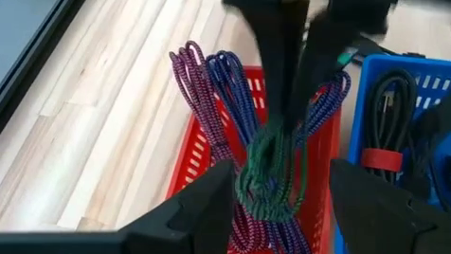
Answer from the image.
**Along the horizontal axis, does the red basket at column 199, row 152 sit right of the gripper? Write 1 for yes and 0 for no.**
0

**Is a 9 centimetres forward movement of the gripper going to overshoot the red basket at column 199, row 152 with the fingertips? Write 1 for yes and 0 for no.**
0

